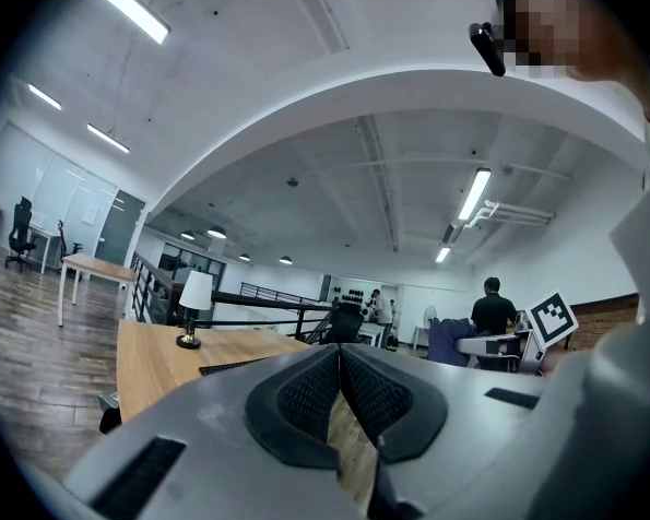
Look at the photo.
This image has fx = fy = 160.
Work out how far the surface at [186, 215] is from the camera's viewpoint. approximately 5.28m
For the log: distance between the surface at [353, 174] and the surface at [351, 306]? approximately 2.32m
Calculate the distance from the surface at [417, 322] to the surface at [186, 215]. approximately 9.21m
